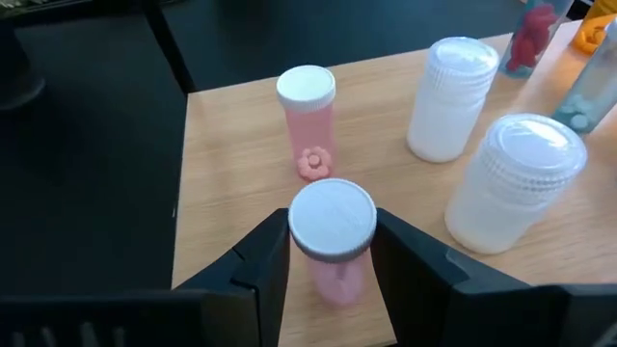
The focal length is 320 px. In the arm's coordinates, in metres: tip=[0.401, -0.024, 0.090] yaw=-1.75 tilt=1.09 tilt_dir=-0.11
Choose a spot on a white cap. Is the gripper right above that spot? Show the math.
White cap: pixel (332, 221)
Spot straight below the gripper: (336, 227)
Offset right in the image ≈ -0.001 m
Offset up in the image ≈ -0.008 m
Image right, in the arm's axes = (cos(yaw), sin(yaw)) = (cos(-1.75), sin(-1.75)) = (-0.178, -0.984)
Image up, in the arm's axes = (-sin(yaw), cos(yaw)) = (0.984, -0.178)
Move = offset right × image right + offset up × image up = -0.001 × (-0.178, -0.984) + (-0.008) × (0.984, -0.178) = (-0.008, 0.002) m
New position = tip + move = (0.401, -0.024) + (-0.008, 0.002) = (0.393, -0.022) m
Distance to move = √((-0.008)² + 0.002²) = 0.008 m
Lined up (within 0.02 m)? 0.008 < 0.02, so yes
